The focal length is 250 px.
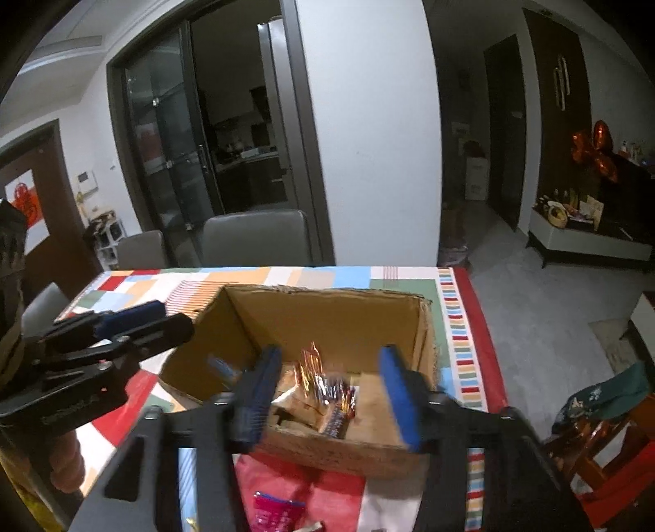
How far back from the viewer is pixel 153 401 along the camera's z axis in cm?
31.2

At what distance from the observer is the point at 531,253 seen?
172.6cm

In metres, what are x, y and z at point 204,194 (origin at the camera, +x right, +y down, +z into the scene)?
(-0.851, -0.589, 1.477)

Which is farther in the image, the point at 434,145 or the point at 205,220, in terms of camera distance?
the point at 205,220

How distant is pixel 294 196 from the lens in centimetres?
155.7

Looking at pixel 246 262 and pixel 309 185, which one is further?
pixel 309 185

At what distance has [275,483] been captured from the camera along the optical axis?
0.217m

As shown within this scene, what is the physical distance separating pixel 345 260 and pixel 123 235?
6.368 ft

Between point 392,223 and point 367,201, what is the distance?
0.176 meters

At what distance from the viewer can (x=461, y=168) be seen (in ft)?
9.123

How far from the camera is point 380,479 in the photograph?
0.210m

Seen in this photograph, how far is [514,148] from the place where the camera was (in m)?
1.802

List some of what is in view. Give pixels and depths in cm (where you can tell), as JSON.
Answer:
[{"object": "pink snack packet", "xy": [274, 512]}, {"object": "open cardboard box", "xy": [328, 311], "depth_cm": 26.5}, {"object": "red-gold foil candy", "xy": [313, 368], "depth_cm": 33.4}]

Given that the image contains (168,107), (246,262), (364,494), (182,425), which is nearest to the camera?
(182,425)

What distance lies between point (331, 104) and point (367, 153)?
0.294 m

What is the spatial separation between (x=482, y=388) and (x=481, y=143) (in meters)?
3.472

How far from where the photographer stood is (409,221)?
1.248m

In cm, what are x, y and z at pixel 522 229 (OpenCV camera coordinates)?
(186.7, -51.1, 191.0)
